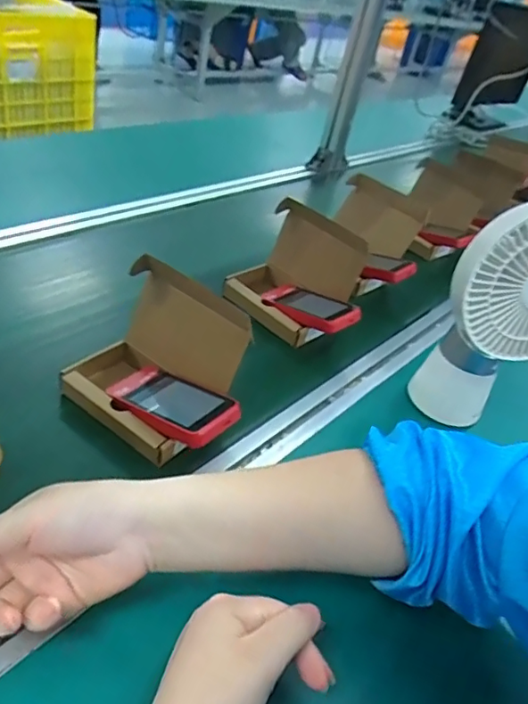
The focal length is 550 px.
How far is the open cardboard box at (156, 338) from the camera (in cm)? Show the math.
Edge pixels: (205, 287), (109, 430)
True size ≈ 16.1 cm
Size in pixels = sqrt((205 - 109)^2 + (430 - 287)^2) = 172 px
Distance from the camera = focal length * true size / size in pixels = 550 * 16.1 / 172 = 51.5 cm
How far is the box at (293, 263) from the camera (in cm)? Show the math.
Edge pixels: (336, 223), (261, 325)
True size ≈ 16.0 cm
Size in pixels = sqrt((336 - 261)^2 + (325 - 223)^2) = 127 px
Distance from the camera = focal length * true size / size in pixels = 550 * 16.0 / 127 = 69.3 cm
